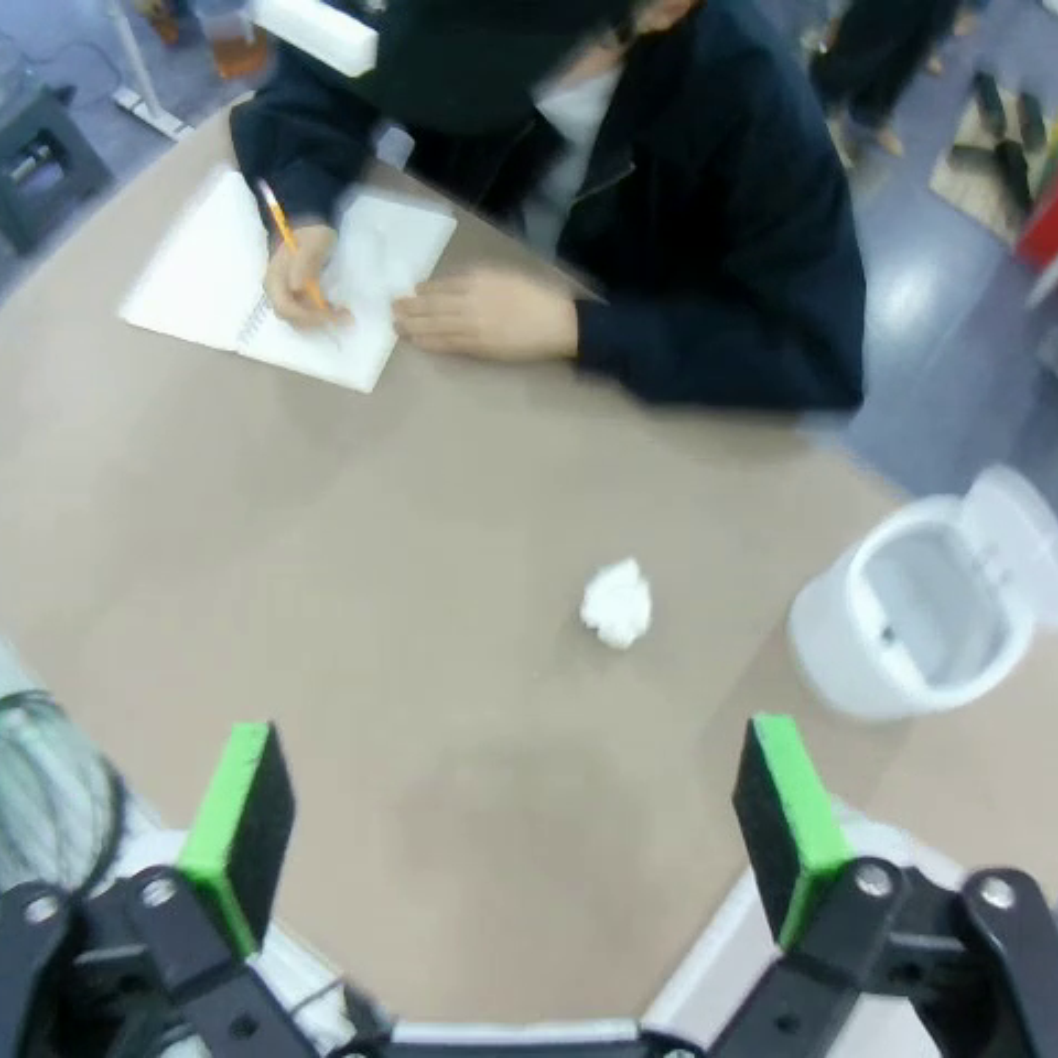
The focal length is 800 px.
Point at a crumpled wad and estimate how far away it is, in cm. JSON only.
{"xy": [618, 602], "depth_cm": 60.1}
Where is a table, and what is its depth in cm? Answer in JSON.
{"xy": [322, 554], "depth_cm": 62.8}
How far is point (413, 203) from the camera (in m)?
0.74
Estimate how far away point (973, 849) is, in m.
0.59
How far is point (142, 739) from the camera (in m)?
0.57
